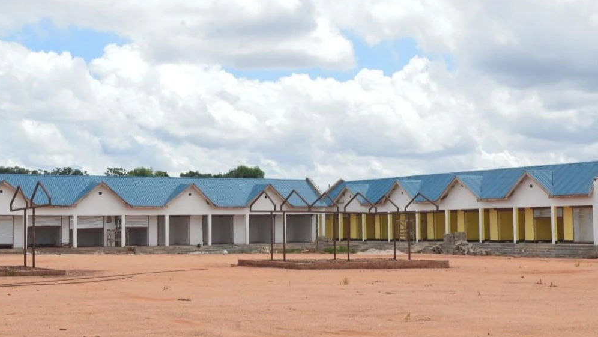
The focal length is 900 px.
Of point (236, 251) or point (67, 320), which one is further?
point (236, 251)

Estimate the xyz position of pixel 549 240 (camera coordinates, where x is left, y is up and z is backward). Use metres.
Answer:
(-16.16, -4.66, -58.07)

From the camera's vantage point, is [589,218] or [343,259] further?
[589,218]

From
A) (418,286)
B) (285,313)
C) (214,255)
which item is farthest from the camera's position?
(214,255)

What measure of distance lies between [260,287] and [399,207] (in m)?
47.0

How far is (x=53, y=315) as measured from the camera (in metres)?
15.5

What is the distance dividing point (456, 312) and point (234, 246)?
164 feet

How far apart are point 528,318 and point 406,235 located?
52107mm

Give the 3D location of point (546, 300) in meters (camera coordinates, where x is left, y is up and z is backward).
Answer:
(-5.36, -2.86, -19.44)

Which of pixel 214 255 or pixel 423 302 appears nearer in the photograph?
pixel 423 302

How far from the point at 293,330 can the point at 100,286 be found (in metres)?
10.2

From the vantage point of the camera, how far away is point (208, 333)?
522 inches

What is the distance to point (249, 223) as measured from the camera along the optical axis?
2893 inches

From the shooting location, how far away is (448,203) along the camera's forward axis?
64009mm

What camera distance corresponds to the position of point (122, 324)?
47.0 ft

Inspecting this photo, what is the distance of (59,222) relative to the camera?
62.8m

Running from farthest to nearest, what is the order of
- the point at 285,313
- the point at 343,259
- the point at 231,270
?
the point at 343,259 → the point at 231,270 → the point at 285,313

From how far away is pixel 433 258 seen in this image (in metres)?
48.4

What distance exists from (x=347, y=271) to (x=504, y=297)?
11.6 m

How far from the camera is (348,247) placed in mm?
35370

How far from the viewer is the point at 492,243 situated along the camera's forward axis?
58.6m

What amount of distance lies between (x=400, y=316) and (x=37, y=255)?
3957 cm

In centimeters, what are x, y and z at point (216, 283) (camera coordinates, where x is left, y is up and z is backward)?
(224, -311, -2438)
